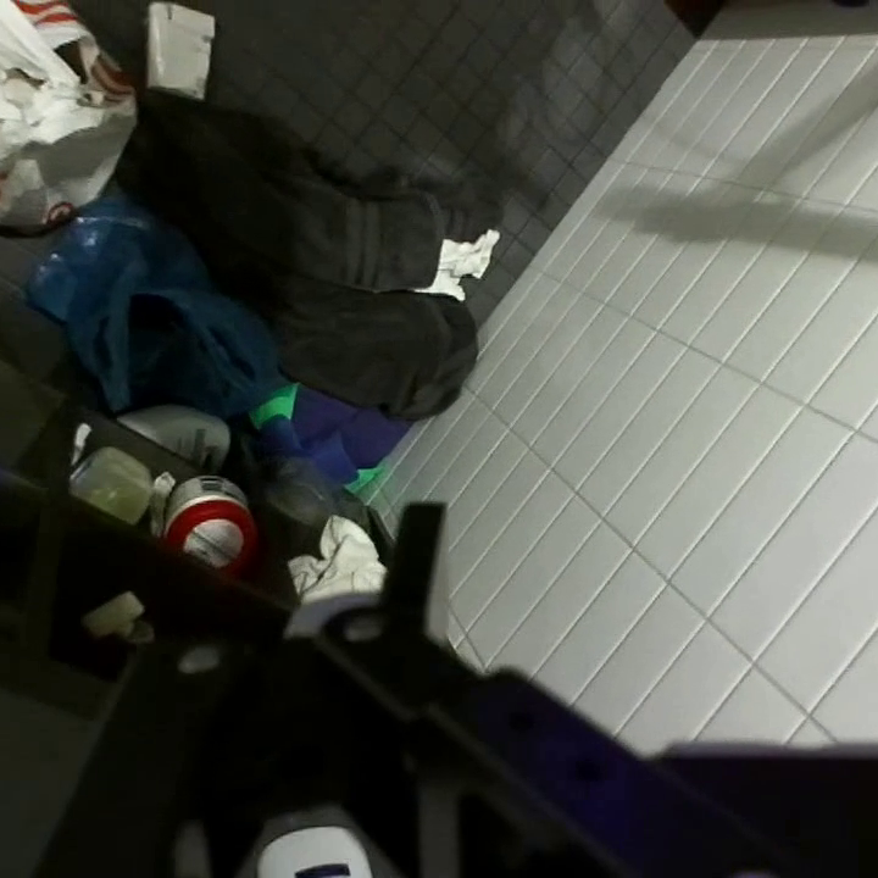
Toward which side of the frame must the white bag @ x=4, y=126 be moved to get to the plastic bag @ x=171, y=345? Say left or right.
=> Right.
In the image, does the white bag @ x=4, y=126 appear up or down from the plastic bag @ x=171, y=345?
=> Up.
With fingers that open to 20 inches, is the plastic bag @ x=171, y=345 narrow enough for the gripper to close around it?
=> Yep.
